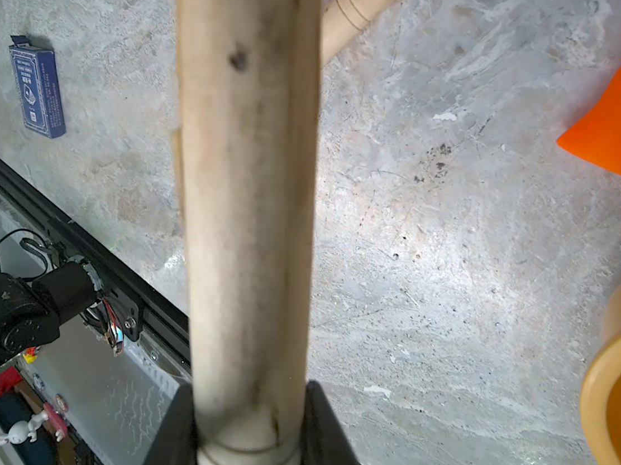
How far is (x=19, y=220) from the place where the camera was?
53.6 centimetres

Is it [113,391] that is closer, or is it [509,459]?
[509,459]

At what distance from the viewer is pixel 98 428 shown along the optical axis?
2.231 ft

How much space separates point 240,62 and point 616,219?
0.224 m

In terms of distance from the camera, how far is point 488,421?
11.37 inches

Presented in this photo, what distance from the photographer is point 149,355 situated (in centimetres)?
47.6

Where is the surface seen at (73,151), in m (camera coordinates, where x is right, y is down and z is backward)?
(-0.282, -0.090, -0.401)

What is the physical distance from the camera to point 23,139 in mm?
447

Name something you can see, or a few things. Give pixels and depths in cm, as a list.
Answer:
- held sickle (243,205): 5.2 cm

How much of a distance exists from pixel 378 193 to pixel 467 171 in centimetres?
5.2

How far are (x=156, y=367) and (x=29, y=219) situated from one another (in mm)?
296

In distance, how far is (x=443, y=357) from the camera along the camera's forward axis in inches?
11.20

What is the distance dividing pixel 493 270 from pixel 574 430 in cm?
10.1

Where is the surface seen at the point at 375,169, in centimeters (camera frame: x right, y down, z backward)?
(3.9, -3.9, -25.0)

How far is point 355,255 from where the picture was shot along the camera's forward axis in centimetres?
28.2

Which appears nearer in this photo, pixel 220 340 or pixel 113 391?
pixel 220 340

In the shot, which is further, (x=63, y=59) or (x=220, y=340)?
(x=63, y=59)

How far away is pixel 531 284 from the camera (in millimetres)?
239
